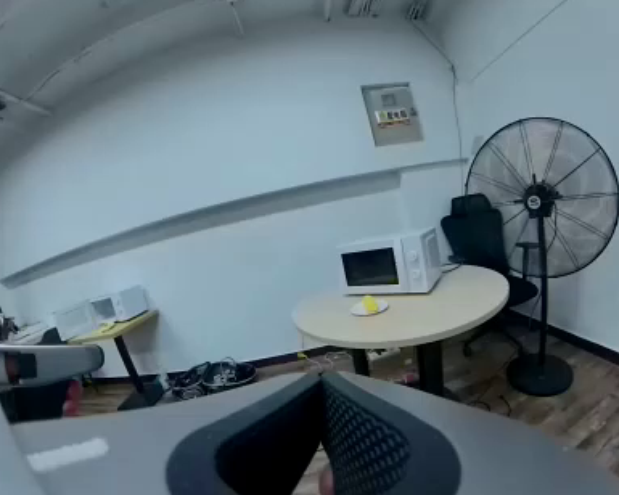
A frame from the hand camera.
Of the corn cob at 368,304 and the spot at pixel 401,214, the one in front from the camera's view is the corn cob at 368,304.
As the crow flies, the corn cob at 368,304 to the spot at pixel 217,179 is 1.6 metres.
The distance between the lens and the spot at pixel 118,114 is 1.8 metres.
The spot at pixel 118,114 and the spot at pixel 151,354 are 2.3 metres apart.
